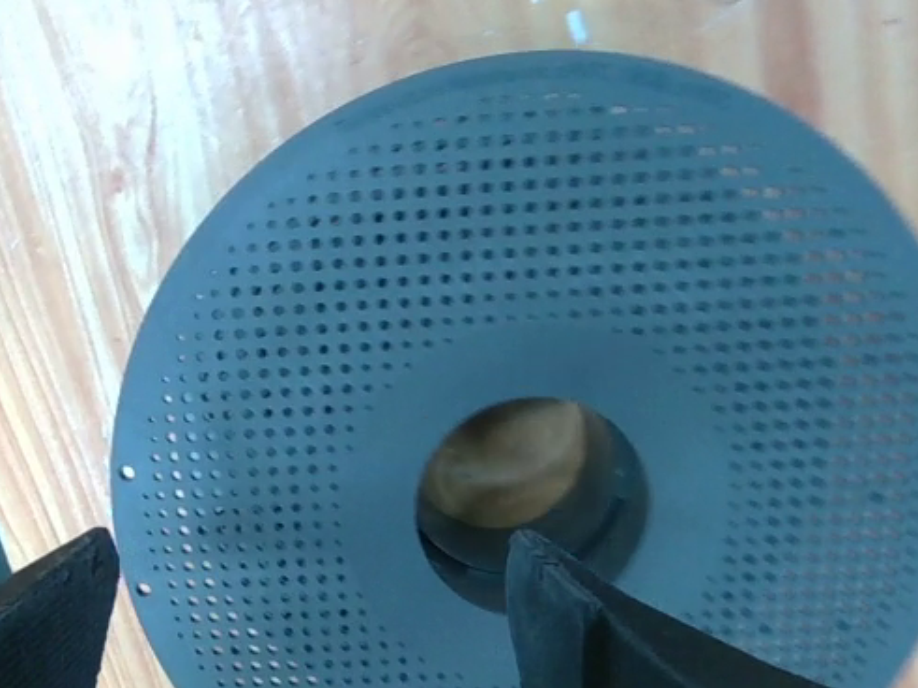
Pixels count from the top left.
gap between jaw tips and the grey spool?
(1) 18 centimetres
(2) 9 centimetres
2
